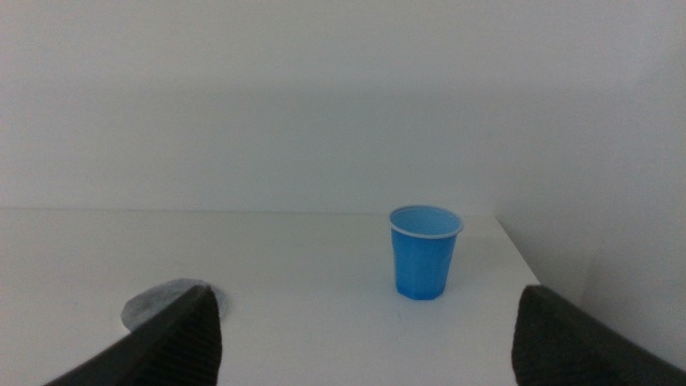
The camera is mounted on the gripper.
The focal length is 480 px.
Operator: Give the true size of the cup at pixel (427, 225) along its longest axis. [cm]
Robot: Roughly 9.3 centimetres at its longest.
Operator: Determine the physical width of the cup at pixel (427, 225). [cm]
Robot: 5.4 centimetres wide.
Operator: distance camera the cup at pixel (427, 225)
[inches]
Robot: That's 19.4 inches.
